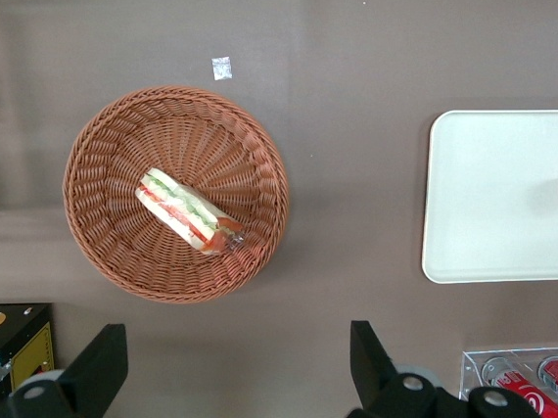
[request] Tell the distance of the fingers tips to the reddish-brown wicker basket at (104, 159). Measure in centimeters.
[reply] 42.7 cm
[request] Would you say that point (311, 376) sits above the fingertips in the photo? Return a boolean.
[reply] False
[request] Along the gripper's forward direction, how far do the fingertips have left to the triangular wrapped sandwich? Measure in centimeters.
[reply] 29.9 cm
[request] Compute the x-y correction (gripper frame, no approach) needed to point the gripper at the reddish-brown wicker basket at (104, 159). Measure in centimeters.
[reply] 20.7 cm to the left, 3.3 cm up
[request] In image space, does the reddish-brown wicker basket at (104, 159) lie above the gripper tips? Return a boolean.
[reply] True
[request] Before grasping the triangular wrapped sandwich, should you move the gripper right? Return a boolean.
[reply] False
